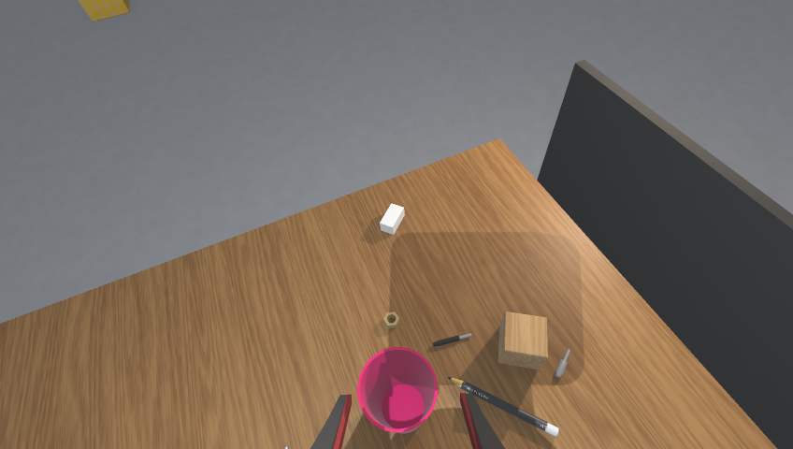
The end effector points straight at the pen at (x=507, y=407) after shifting 12.5 centimeters right and 17.7 centimeters down.
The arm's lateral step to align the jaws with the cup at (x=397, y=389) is 0.6 centimeters left.
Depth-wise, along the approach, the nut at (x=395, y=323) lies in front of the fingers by 37.0 centimeters.
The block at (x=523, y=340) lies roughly 35.2 centimeters from the fingertips.
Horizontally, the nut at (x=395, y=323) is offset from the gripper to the left.
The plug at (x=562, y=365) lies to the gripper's right.
